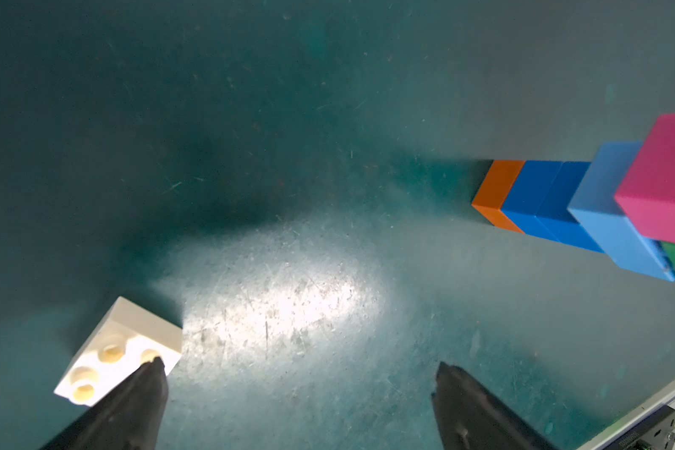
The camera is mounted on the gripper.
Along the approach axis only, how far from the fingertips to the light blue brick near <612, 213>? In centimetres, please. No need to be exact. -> 3cm
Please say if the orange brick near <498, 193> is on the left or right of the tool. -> Right
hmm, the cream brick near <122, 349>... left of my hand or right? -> Left
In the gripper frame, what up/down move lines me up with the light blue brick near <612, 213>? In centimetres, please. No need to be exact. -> Up by 4cm
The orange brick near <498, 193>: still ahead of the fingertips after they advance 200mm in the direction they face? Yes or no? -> No
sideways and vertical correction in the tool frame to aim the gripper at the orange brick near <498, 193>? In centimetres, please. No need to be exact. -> Right by 11cm, up by 3cm
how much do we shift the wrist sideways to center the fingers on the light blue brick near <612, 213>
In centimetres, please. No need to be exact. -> Right by 12cm
